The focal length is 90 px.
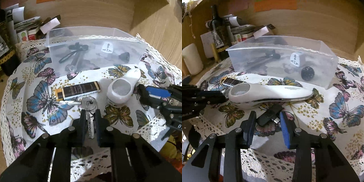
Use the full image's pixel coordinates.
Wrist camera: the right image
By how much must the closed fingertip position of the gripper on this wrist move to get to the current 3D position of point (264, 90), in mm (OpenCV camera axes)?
(-6, -40, 7)

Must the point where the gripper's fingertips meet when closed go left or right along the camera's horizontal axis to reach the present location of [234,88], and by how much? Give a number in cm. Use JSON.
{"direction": "left", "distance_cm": 5.7}

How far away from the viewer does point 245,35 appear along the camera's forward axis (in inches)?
12.02

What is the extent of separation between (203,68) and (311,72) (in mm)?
454

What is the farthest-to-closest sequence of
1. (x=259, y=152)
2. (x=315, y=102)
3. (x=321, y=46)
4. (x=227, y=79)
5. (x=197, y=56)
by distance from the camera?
(x=197, y=56) → (x=321, y=46) → (x=227, y=79) → (x=315, y=102) → (x=259, y=152)

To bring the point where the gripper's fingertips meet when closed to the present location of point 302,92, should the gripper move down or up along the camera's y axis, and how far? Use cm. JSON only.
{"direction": "up", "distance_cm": 3.7}

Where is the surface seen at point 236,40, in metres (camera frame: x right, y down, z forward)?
(-0.161, -0.235, 0.321)

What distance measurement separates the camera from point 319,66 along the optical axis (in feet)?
0.474

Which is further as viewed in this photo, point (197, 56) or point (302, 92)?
point (197, 56)

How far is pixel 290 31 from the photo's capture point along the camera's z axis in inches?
12.94

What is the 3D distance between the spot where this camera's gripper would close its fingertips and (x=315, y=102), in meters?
0.089

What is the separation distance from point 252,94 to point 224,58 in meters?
0.305

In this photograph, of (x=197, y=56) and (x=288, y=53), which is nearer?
(x=288, y=53)

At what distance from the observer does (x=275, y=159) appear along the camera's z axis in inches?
3.28

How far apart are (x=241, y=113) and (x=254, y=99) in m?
0.037

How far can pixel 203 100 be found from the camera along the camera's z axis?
111mm

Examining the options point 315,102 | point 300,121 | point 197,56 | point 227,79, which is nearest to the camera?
point 300,121

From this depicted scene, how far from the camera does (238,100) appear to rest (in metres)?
0.124

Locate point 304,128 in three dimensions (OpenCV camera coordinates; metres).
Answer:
(0.047, 0.055, 0.113)

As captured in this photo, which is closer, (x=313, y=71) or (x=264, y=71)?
(x=313, y=71)

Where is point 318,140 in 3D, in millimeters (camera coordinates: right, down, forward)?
(43, 44, 61)

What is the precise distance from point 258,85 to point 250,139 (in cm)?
9.4

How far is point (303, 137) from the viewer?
0.209 ft

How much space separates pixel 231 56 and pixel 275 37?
0.171 m

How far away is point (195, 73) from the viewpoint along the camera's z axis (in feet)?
0.917

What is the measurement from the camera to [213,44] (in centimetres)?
30.3
